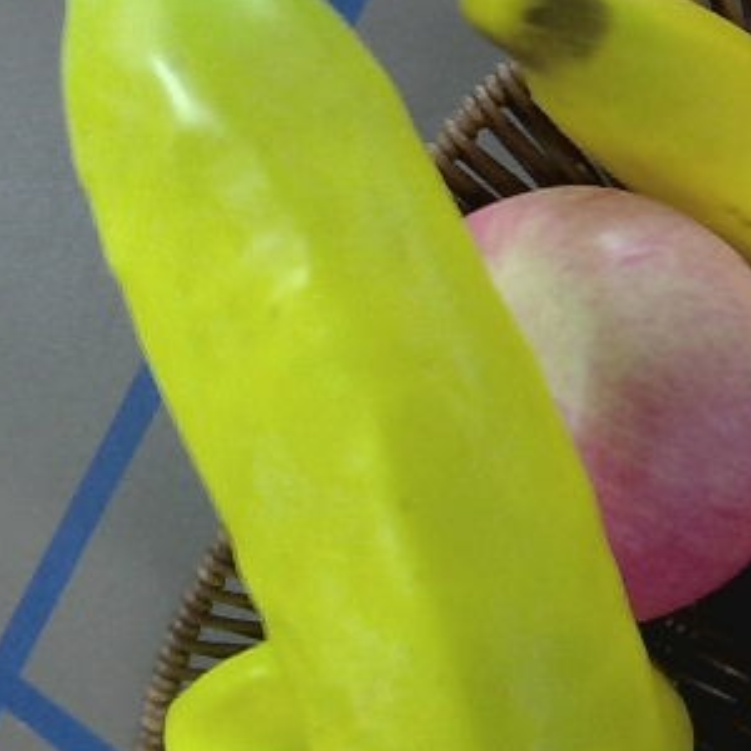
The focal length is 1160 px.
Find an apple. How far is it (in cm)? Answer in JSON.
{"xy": [659, 339], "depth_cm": 17.6}
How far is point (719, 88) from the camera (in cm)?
18.9
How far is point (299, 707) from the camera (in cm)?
12.8
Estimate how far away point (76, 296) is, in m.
0.299
